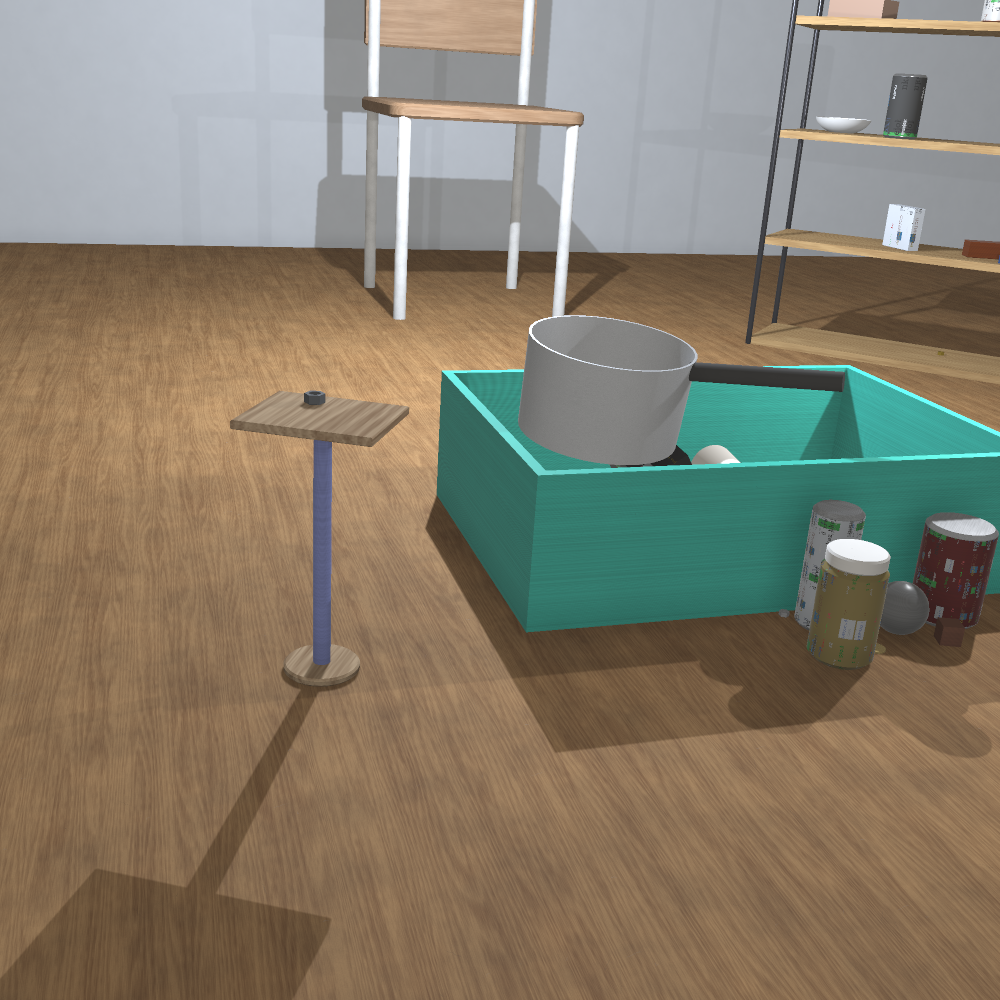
[request] Find the depth of the block at column 949, row 632. Measure in centimeters. Roughly is fine. Use a full sentence.
[reply] The block at column 949, row 632 appears at a camera distance of 117 centimeters.
[request] How far is the jar at column 849, row 604 away from the nut at column 314, row 397 in centimeters? Roughly is fine. Use a full sentence.
[reply] A string stretched from the jar at column 849, row 604 to the nut at column 314, row 397 would measure 54 centimeters.
[request] In terms of distance from the camera, does the nut at column 314, row 397 exceed the ball at column 904, row 608?
[reply] no
[request] Which is further off, the jar at column 849, row 604 or point column 721, row 258? Use a full sentence.
[reply] Given the jar at column 849, row 604 and point column 721, row 258, the farther one from the lens is point column 721, row 258.
[request] Please compare point column 426, row 829 and point column 994, row 518 and say which is nearer to the camera. Use a full sentence.
[reply] Between point column 426, row 829 and point column 994, row 518, the one more in the foreground is point column 426, row 829.
[request] Between point column 735, row 386 and point column 980, row 846, which is further from where the shot was taken? Use a full sentence.
[reply] Seen from the camera, of point column 980, row 846 and point column 735, row 386 the further one is point column 735, row 386.
[request] Please report the distance between the lens and point column 756, row 502. Measure in centimeters. Roughly is fine. Use a full sentence.
[reply] From the viewpoint of this photo, point column 756, row 502 is 117 centimeters away.
[request] What distance is point column 620, row 346 from the camera at in centimeters? Roughly is fine. Use a full sentence.
[reply] In this image, the depth of point column 620, row 346 is roughly 142 centimeters.
